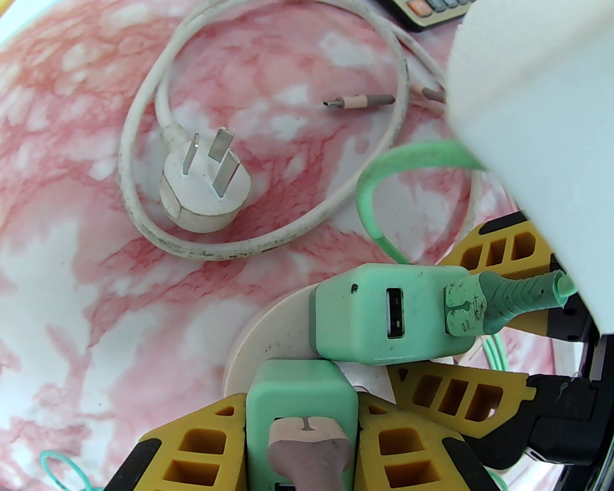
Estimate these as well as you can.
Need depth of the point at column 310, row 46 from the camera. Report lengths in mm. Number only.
156

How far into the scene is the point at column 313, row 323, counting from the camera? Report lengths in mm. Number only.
101

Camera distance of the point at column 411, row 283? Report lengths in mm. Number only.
78

